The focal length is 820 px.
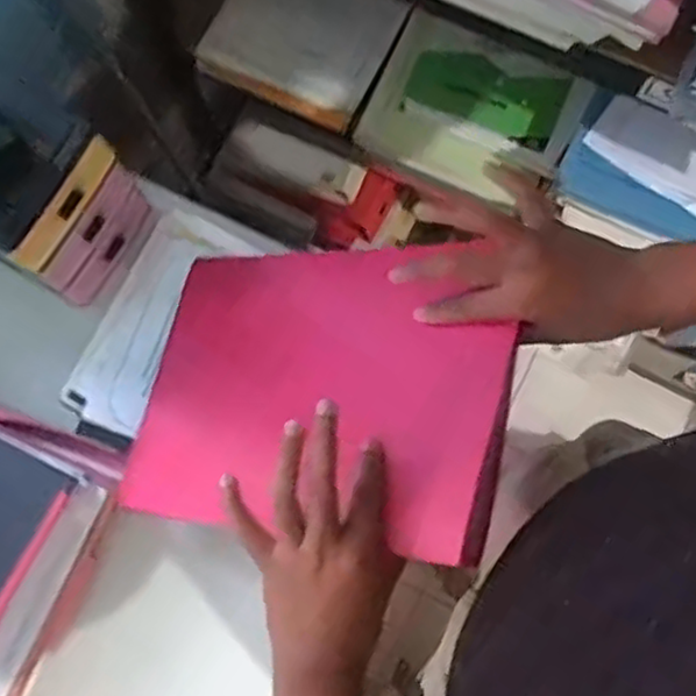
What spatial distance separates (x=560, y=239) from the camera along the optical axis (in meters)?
0.571

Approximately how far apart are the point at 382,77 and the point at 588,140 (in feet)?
0.851

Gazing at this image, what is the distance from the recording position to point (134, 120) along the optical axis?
1133 mm

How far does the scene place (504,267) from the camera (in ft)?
1.879

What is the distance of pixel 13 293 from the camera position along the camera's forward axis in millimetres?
914

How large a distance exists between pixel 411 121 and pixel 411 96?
3.1cm

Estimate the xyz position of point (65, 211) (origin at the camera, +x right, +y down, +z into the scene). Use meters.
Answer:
(-0.243, -0.118, 0.702)

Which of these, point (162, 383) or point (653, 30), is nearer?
point (653, 30)

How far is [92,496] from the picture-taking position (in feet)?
2.473

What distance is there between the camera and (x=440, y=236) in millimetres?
1482

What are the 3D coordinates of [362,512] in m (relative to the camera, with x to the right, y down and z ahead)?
(0.010, 0.110, 0.551)

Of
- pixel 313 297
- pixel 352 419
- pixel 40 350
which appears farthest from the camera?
pixel 40 350

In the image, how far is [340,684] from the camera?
493mm

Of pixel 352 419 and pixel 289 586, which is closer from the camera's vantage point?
pixel 289 586

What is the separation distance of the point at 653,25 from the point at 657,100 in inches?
4.07

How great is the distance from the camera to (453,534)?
0.528 m

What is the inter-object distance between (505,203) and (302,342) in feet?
1.605

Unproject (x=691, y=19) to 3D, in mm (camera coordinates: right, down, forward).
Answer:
(268, -257, 628)

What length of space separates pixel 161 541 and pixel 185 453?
12.6cm

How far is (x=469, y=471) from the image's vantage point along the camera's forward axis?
1.793ft

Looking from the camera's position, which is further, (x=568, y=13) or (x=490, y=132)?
(x=490, y=132)

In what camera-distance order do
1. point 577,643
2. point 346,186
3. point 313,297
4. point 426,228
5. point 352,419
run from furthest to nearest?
point 426,228
point 346,186
point 313,297
point 352,419
point 577,643

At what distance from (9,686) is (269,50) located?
772 millimetres
